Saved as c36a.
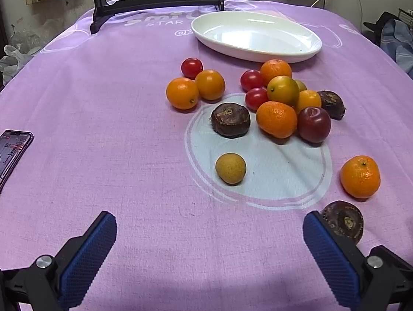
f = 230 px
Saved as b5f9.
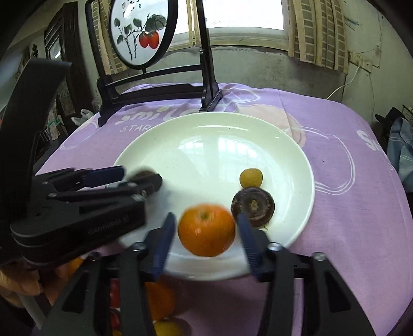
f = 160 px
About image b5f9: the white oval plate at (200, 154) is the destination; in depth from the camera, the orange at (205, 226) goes farther
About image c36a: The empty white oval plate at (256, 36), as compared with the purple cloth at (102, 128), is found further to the right in the image.
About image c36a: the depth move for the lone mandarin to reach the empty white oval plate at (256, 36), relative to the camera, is farther
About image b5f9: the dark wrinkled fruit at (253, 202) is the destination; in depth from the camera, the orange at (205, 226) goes farther
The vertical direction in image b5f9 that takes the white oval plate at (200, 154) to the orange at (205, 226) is down.
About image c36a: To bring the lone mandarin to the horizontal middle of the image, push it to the left.
